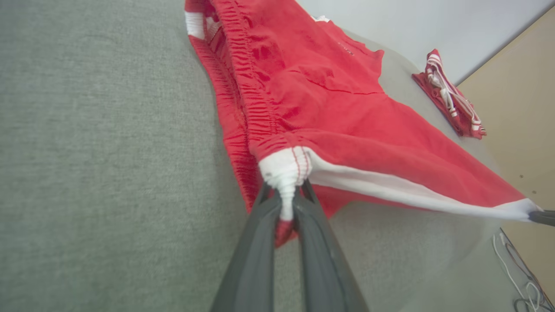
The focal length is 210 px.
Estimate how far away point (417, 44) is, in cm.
81.9
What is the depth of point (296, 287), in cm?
12.4
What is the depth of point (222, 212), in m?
0.125
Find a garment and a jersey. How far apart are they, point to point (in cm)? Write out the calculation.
Garment: at (329, 108), depth ≈ 21.3 cm
Jersey: at (451, 99), depth ≈ 38.8 cm
Offset in the image plane ≈ 28.5 cm
Depth offset = 38.8 − 21.3 = 17.5 cm
Distance = √(offset in the image plane² + depth offset²) = √(28.5² + 17.5²) = 33.4 cm
